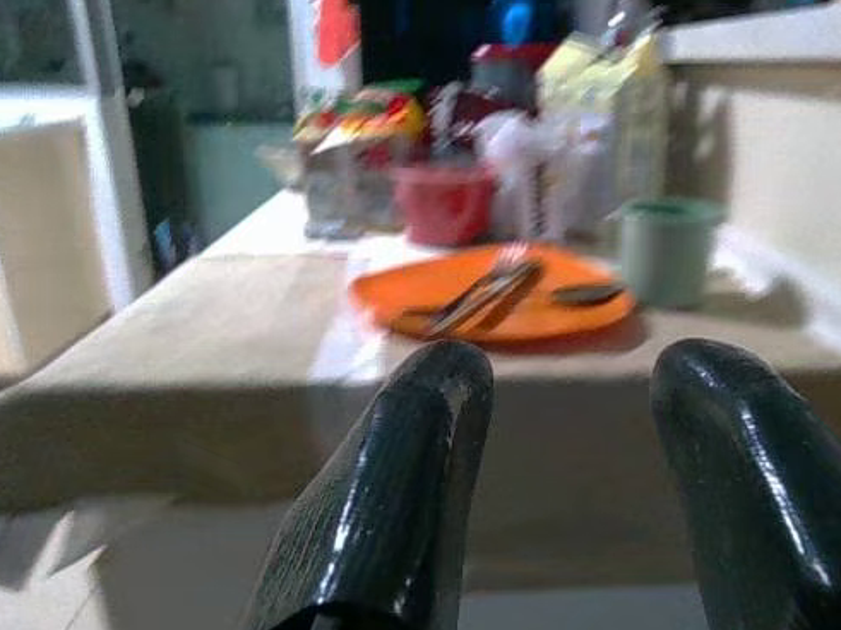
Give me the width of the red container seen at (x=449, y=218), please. Best guess: 10.3 centimeters.
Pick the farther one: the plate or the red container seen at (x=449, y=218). My answer is the red container.
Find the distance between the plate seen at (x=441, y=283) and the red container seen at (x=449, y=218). Somewhere around 16.2 centimeters.
